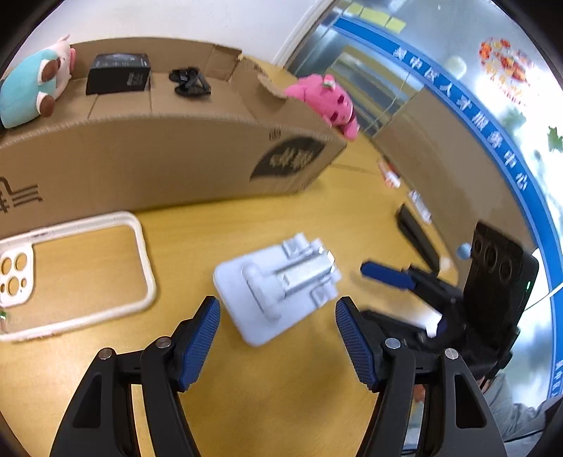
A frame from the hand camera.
[request] Would panning the wrist camera slightly right bring the cardboard box at (148, 155) nearer the image centre?
1. yes
2. no
[reply] 2.
[request] If someone blew on the cardboard box at (148, 155) from the side facing away from the middle of the photo, which way would it drift in the image, right or left?
1. right
2. left
[reply] 1.
